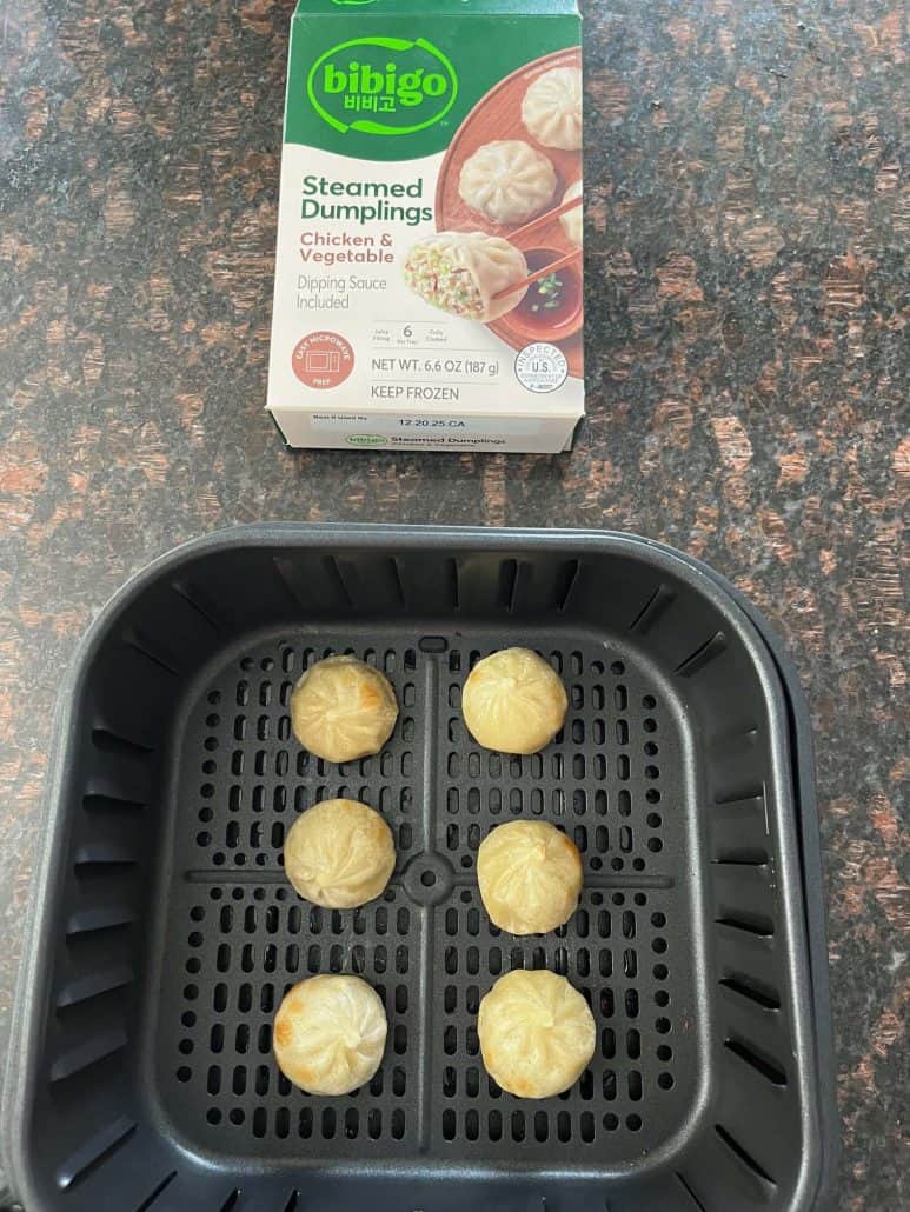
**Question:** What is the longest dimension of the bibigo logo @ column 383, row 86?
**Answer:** 57 mm.

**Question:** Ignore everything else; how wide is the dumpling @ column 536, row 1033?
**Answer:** 41 mm.

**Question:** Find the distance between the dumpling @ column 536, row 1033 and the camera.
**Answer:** 441 mm.

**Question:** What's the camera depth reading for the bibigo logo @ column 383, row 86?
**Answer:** 474 mm.

